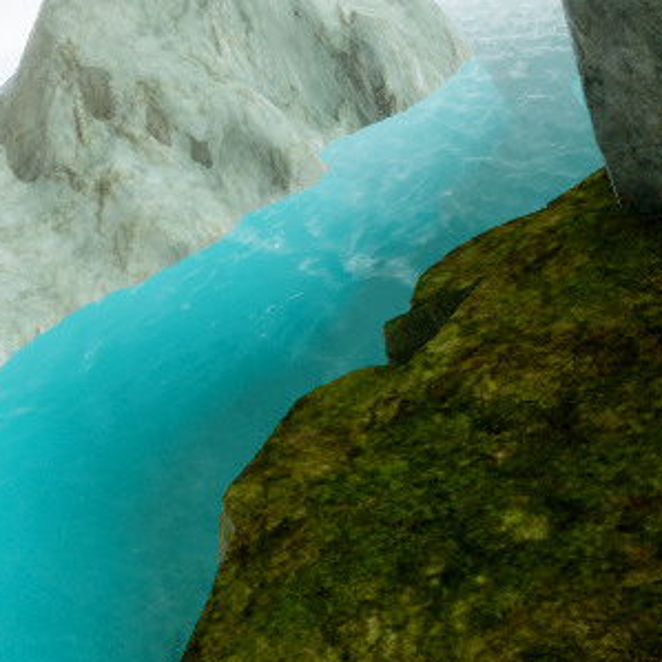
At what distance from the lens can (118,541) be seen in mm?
19979

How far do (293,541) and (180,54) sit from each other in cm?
2946

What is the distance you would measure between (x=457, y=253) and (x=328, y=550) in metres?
7.10

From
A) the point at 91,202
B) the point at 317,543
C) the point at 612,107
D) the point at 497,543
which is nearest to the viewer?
the point at 497,543

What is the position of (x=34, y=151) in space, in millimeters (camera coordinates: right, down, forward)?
(-12422, -7509, 27821)

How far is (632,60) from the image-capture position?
184 inches

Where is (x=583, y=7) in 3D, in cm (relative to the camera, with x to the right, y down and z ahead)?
(176, -228, 483)

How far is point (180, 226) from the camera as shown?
26237mm

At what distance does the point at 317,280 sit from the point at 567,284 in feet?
75.4

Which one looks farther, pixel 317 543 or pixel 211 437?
pixel 211 437

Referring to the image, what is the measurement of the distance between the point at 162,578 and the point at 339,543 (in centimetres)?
1685

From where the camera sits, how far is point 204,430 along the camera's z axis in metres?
24.3

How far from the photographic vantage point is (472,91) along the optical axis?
4044 centimetres

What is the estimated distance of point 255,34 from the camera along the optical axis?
106 ft

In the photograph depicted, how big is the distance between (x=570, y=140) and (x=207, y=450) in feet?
176

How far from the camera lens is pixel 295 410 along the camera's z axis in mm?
5783

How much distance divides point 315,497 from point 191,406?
20.4m

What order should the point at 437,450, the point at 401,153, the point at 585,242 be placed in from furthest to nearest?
1. the point at 401,153
2. the point at 585,242
3. the point at 437,450

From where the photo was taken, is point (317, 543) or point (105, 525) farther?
point (105, 525)

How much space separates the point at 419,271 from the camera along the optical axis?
3179 centimetres

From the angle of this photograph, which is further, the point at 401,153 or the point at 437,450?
the point at 401,153

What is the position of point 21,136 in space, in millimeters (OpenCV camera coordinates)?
(-13265, -8329, 28285)

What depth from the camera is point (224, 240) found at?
87.8 feet
